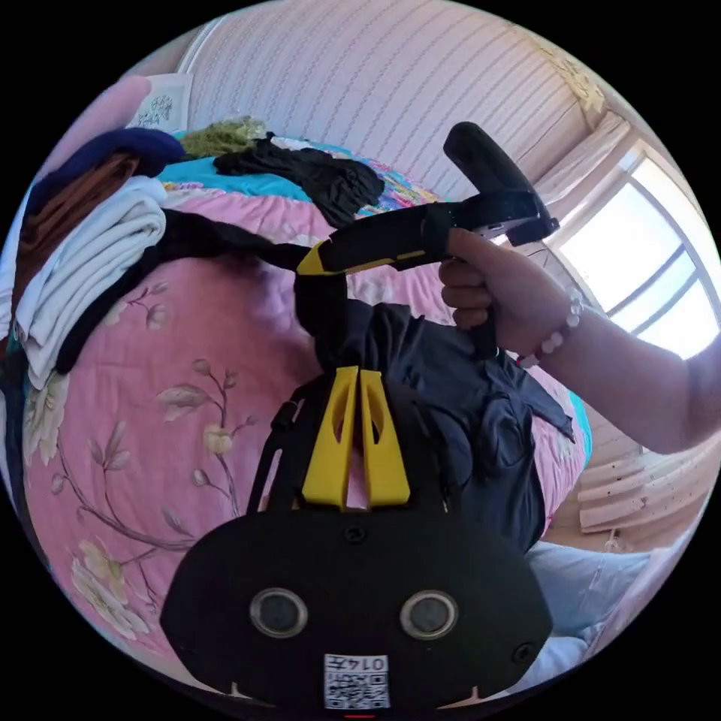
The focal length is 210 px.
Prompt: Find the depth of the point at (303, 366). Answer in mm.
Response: Roughly 265 mm.

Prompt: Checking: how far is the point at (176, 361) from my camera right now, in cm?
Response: Looks like 19.3 cm.

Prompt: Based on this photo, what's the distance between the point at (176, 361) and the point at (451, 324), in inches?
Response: About 20.7 in, straight-line.

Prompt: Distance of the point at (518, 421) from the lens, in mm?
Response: The camera is 401 mm from the point at (518, 421).

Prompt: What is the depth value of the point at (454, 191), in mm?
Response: It's about 1450 mm away.

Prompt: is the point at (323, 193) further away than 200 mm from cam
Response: yes

